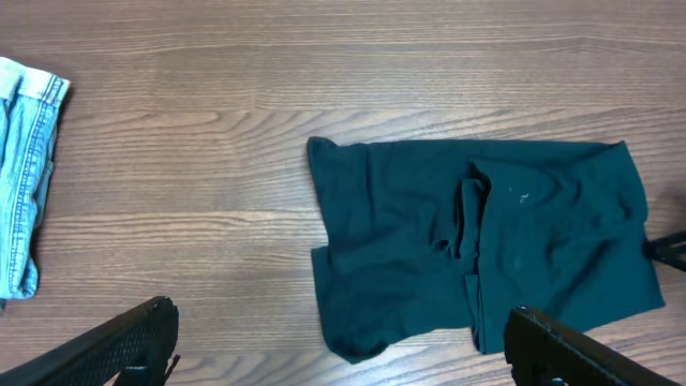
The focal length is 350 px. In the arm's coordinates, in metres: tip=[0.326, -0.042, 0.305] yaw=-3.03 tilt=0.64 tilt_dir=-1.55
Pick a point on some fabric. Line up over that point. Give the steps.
Fabric: at (479, 226)
Where the gripper would land: (324, 270)
Gap right in the image ≈ 0.186 m
Gap up in the image ≈ 0.053 m
Image right, in the arm's axes = (cos(yaw), sin(yaw)) = (cos(-3.03), sin(-3.03)) = (-0.994, -0.111)
Image up, in the arm's axes = (-sin(yaw), cos(yaw)) = (0.111, -0.994)
Move = gap right × image right + gap up × image up = 0.186 × (-0.994, -0.111) + 0.053 × (0.111, -0.994) = (-0.179, -0.073) m
Target = tip + move = (0.326, -0.042) + (-0.179, -0.073) = (0.147, -0.115) m
Length of the move = √((-0.179)² + (-0.073)²) = 0.193 m
Lined up before moving (within 0.02 m)? 0.193 ≥ 0.02, so no
